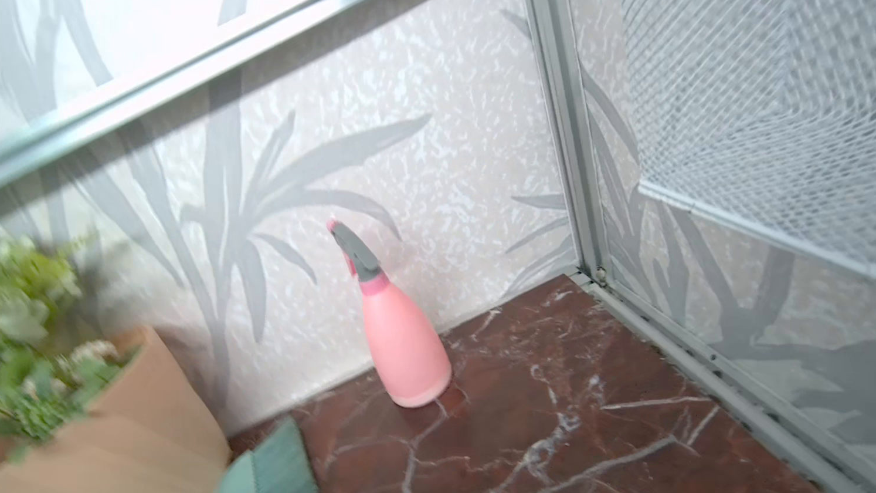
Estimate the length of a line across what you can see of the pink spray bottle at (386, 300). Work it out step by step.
Real size ≈ 18.5 cm
Edges: (364, 242), (427, 402)
Size in pixels = √((427 - 364)² + (402 - 242)²) = 172 px
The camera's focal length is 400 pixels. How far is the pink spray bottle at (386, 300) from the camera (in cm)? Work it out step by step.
Depth = focal length × real size / size in pixels = 400 × 18.5 / 172 = 43.0 cm
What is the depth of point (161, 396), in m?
0.419
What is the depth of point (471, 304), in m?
0.592
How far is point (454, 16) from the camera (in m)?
0.435
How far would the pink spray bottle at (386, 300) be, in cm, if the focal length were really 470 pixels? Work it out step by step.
Depth = focal length × real size / size in pixels = 470 × 18.5 / 172 = 50.6 cm
